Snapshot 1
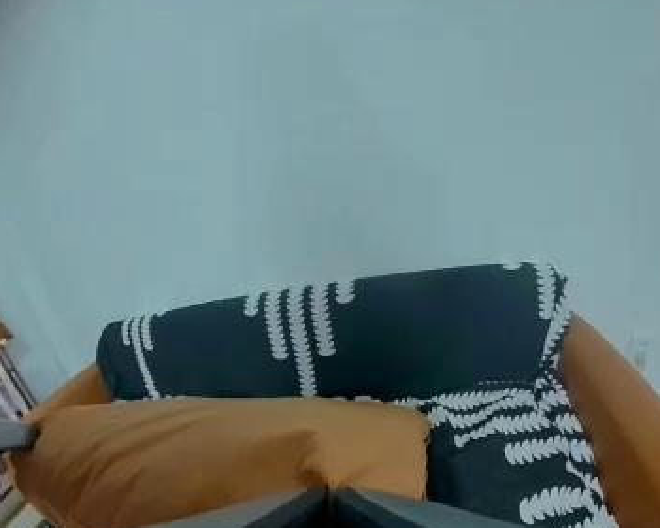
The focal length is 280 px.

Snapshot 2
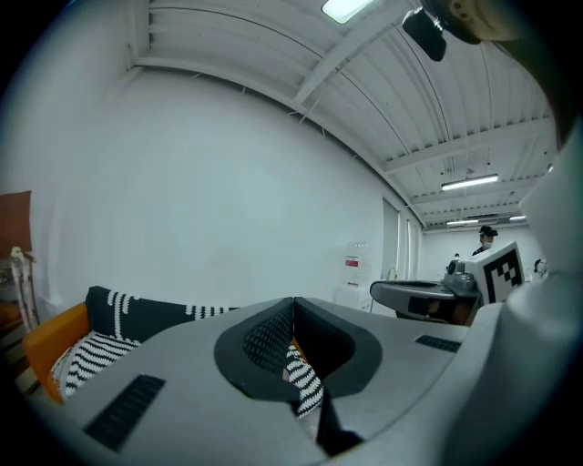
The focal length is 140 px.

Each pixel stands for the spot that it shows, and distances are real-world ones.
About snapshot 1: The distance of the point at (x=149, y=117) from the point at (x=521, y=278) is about 104.4 cm.
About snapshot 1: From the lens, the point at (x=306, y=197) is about 70.3 cm away.
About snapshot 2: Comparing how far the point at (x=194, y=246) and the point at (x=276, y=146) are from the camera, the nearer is the point at (x=194, y=246).
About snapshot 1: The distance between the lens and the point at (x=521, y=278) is 57.8 cm.
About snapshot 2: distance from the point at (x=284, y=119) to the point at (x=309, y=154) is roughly 52.4 cm
